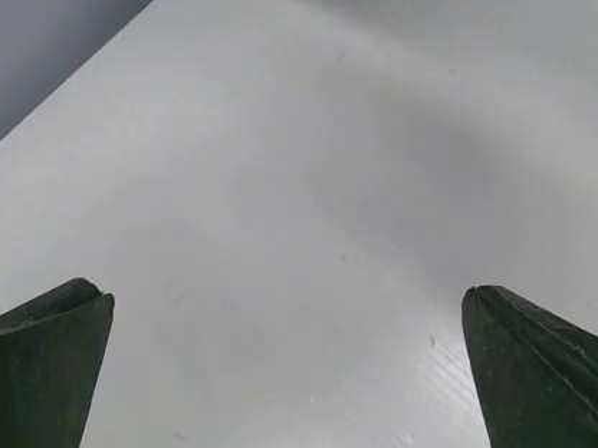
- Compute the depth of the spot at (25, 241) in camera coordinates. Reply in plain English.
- Along the camera's viewing axis, the spot at (25, 241) is 59.7 cm out.
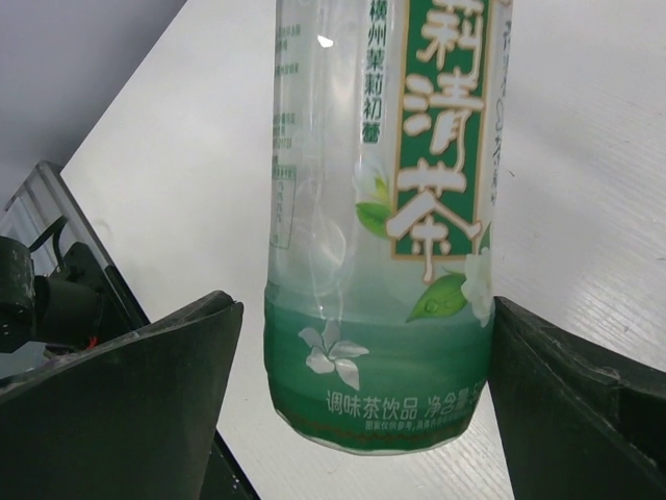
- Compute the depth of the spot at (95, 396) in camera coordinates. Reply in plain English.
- Along the camera's viewing axis, the spot at (95, 396) is 7.5 cm out.
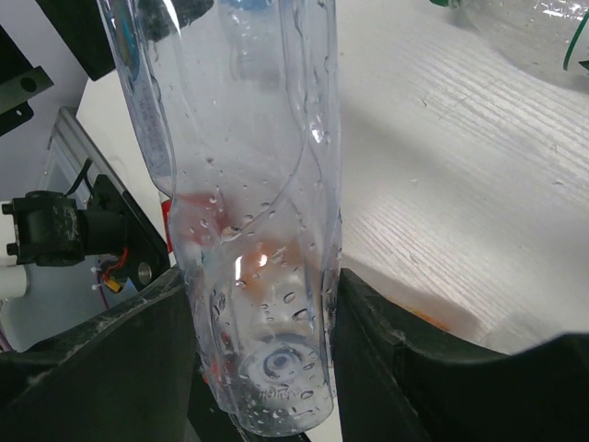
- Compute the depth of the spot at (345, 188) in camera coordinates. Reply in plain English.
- Along the camera's viewing axis, the spot at (345, 188) is 35.4 cm out.
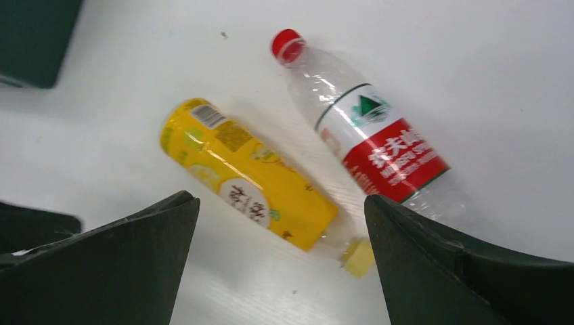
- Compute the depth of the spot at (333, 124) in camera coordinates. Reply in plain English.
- Along the camera's viewing axis, the spot at (333, 124) is 23.7 cm out.
